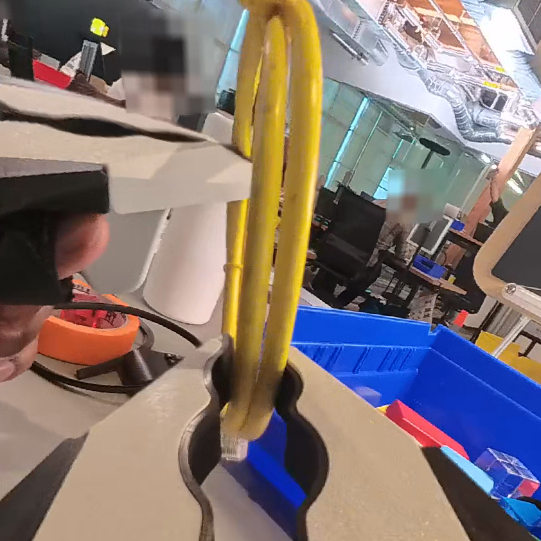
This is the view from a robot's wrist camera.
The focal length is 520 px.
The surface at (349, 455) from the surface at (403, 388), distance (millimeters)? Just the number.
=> 457
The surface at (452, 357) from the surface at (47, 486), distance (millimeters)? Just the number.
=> 490
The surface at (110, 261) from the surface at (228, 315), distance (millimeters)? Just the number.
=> 64
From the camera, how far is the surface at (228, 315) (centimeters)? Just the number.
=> 15.8
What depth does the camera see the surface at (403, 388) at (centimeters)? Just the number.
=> 51.9
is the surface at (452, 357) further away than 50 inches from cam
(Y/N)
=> N
